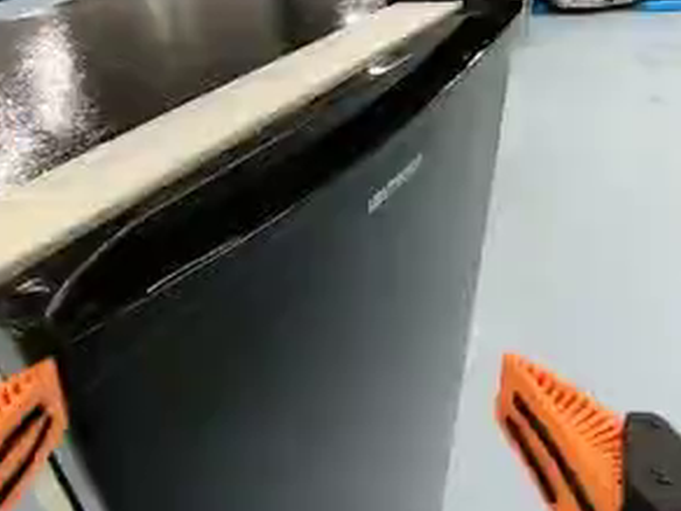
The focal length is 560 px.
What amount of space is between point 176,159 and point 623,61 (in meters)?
2.995

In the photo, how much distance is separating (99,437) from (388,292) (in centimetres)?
23.4

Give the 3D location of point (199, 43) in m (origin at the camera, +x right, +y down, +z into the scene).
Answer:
(-0.098, -0.146, 0.374)

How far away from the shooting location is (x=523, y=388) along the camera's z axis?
0.172 metres

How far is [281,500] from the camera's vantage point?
346 mm

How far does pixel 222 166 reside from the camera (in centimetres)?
23.2

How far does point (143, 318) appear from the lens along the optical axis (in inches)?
7.60

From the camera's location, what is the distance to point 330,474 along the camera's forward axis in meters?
0.403

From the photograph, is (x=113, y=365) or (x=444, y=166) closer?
(x=113, y=365)

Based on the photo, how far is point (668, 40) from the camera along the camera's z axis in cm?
295.7

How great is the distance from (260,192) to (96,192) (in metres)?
0.068

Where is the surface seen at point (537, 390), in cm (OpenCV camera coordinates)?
(5.5, 3.8, 16.3)

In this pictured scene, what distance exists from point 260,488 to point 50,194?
0.661 feet

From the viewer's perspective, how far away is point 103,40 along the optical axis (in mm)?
391

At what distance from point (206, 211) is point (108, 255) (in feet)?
0.150

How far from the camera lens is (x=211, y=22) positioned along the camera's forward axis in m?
0.419

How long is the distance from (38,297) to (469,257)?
44.5 cm

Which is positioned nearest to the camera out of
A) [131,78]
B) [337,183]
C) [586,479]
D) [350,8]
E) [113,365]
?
[586,479]

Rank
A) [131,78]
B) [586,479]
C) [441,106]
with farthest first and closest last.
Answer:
[441,106] > [131,78] > [586,479]

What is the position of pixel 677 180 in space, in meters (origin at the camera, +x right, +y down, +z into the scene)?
(1.032, -0.230, 1.824)

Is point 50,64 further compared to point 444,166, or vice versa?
point 444,166

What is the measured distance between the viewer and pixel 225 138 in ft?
0.815

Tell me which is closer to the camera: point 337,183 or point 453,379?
point 337,183
